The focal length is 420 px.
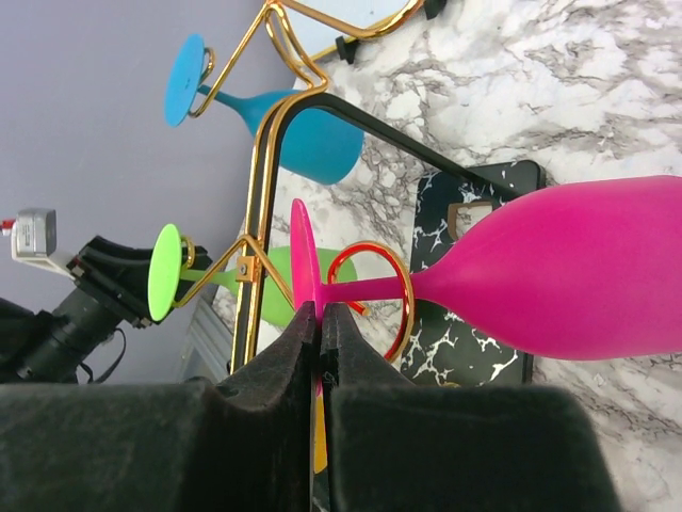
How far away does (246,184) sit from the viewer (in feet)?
2.626

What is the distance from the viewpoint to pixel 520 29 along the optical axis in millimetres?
449

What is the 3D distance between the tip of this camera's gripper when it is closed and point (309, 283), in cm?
1.1

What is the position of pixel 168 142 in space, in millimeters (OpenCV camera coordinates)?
(-284, -188, 681)

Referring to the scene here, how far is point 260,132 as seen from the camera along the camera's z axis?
10.15 inches

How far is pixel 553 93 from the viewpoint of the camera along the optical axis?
1.361 feet

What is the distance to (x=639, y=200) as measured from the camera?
16.0 centimetres

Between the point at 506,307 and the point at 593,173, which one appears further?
the point at 593,173

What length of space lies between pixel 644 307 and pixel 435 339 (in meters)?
0.306

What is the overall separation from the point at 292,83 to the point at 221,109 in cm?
14.5

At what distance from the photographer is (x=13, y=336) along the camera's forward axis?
38.2 cm

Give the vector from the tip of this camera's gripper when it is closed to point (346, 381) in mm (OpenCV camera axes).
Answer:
(8, 5, -70)

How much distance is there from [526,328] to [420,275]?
0.148 ft

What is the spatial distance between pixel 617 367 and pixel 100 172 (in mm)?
704

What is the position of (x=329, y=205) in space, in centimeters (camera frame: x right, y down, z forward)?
(-1.9, -7.7, 62.0)

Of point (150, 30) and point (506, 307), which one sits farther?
point (150, 30)

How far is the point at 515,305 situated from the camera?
0.517 feet

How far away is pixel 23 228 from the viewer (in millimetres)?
377

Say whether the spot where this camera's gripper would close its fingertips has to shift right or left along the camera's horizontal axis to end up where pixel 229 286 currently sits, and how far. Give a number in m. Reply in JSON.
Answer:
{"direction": "left", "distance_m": 0.089}

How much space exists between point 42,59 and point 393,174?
0.483m

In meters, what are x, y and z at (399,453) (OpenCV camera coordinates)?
(0.004, 0.014, 0.031)

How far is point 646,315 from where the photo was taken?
5.98 inches

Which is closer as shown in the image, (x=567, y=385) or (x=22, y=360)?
(x=567, y=385)

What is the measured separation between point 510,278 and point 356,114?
0.191m

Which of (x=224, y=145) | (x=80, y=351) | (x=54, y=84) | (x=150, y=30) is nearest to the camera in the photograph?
(x=80, y=351)

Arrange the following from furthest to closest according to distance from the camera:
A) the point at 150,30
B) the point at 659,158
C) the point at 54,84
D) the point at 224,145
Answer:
the point at 224,145, the point at 150,30, the point at 54,84, the point at 659,158

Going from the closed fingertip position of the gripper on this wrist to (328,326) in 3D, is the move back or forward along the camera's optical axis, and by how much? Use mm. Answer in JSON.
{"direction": "back", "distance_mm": 33}
